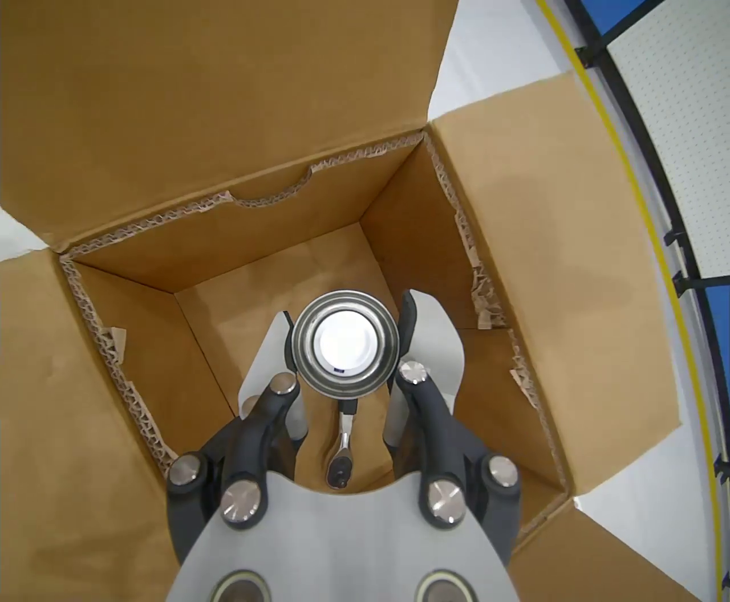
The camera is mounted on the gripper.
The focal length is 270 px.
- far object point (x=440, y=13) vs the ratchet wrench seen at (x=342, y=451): The ratchet wrench seen at (x=342, y=451).
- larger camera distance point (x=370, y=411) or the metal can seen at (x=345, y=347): Point (x=370, y=411).
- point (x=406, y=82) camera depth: 144 millimeters.
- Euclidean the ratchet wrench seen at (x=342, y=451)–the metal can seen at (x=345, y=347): 235 millimeters.
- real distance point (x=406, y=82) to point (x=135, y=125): 133 millimeters.
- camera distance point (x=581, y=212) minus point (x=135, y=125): 88 millimeters.
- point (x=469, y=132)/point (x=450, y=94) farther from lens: Point (x=450, y=94).
